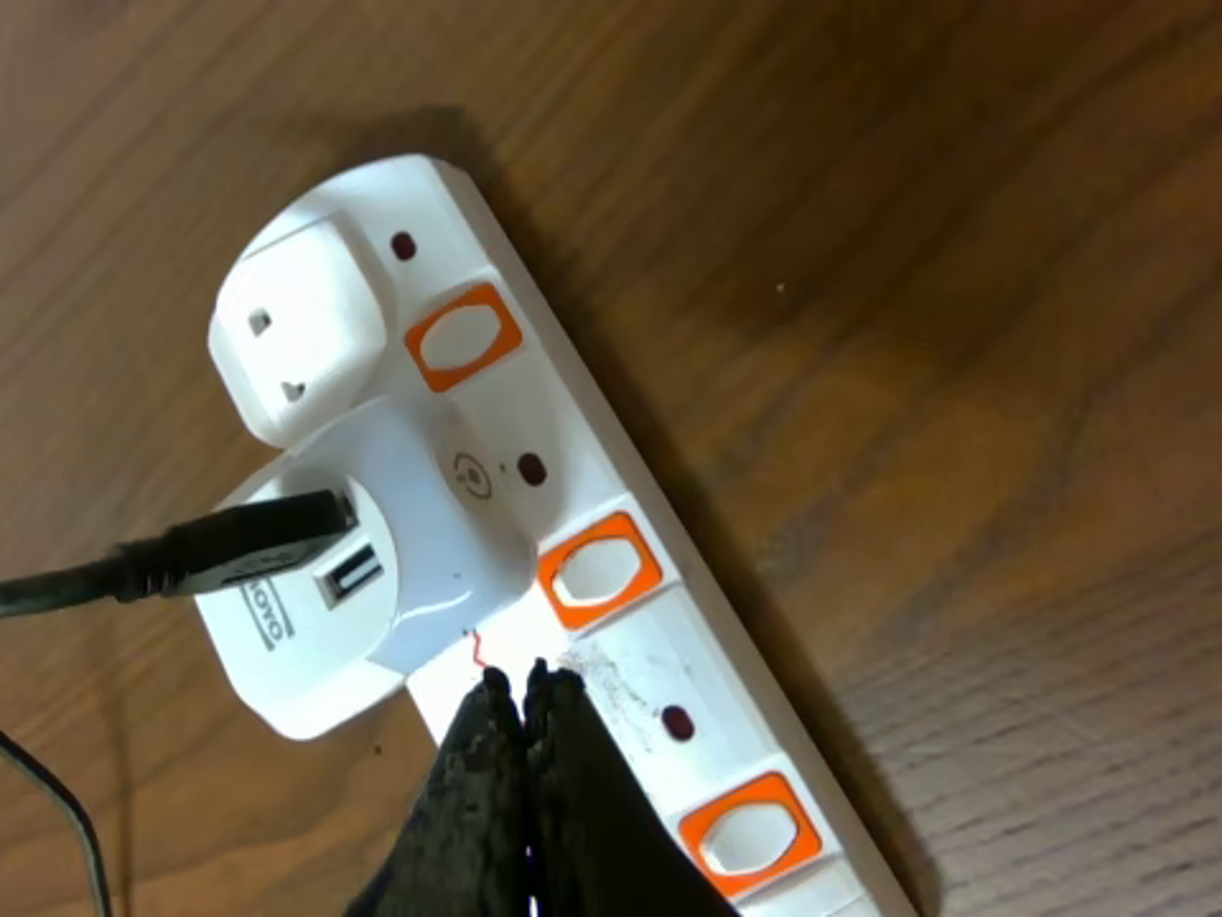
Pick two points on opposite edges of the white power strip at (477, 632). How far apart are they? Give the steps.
Actual size ~ 8.2 cm
Edges: (309, 735), (672, 515)
Size in pixels = sqrt((672 - 309)**2 + (735 - 515)**2) = 424 px
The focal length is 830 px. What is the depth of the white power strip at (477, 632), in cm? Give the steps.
Depth = focal length * actual size / size in pixels = 830 * 8.2 / 424 = 16.1 cm
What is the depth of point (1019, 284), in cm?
14.0
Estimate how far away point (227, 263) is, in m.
0.231
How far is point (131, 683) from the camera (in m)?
0.265
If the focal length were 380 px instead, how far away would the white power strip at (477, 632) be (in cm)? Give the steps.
Depth = focal length * actual size / size in pixels = 380 * 8.2 / 424 = 7.3 cm
